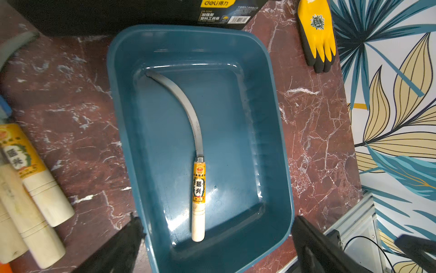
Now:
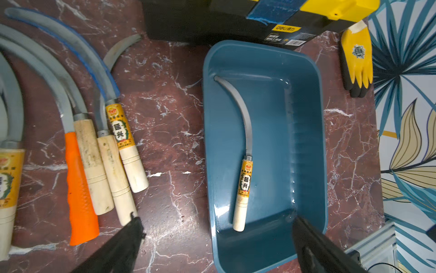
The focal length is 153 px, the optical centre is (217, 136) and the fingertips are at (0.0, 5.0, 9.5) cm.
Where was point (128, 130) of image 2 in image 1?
[31, 154]
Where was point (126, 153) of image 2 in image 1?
[30, 183]
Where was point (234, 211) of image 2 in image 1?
[191, 220]
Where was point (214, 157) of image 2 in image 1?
[159, 165]
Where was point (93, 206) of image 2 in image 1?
out of view
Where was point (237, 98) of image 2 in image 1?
[178, 94]
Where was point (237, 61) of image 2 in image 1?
[166, 51]
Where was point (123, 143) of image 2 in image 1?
[23, 172]
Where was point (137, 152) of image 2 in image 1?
[51, 178]
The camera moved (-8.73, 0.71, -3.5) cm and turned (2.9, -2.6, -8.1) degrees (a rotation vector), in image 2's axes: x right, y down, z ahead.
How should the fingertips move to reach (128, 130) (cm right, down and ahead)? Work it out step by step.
Match in image 1: (31, 154)
Lens distortion: small
With the camera's turn undone = (31, 154) rotated by (-2.9, 2.6, 8.1) degrees = (46, 136)
Parallax in x = 46 - 128 = -82 px
Pixels from centre = 46 - 217 = -171 px
Depth = (focal length · move right - pixels from centre · move ahead) / parallax = (153 · (-8.73) - (-171) · (-3.5)) / (-82) = (-1335.69 - 598.5) / (-82) = -1934.19 / (-82) = 23.6 cm
Right of the camera = (x - centre x) · depth / focal length = (128 - 217) · 23.6 / 153 = -13.7 cm
Down from the camera = (y - centre y) · depth / focal length = (130 - 136) · 23.6 / 153 = -0.9 cm
From the fingertips = (right, down, depth) - fingertips = (-13.7, -0.9, 23.6) - (0.0, 5.0, 9.5) = (-13.7, -5.9, 14.1) cm
Between the fingers? no
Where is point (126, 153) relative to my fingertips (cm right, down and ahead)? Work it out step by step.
Match in image 1: (30, 183)
Lens distortion: small
With the camera's turn undone = (30, 183) rotated by (-2.9, 2.6, 8.1) degrees = (39, 163)
Parallax in x = 39 - 126 = -87 px
Pixels from centre = 39 - 217 = -178 px
Depth = (focal length · move right - pixels from centre · move ahead) / parallax = (153 · (-8.73) - (-178) · (-3.5)) / (-87) = (-1335.69 - 623) / (-87) = -1958.69 / (-87) = 22.5 cm
Right of the camera ≈ -13.5 cm
Down from the camera ≈ 2.4 cm
From the fingertips = (right, down, depth) - fingertips = (-13.5, 2.4, 22.5) - (0.0, 5.0, 9.5) = (-13.5, -2.6, 13.0) cm
Between the fingers? no
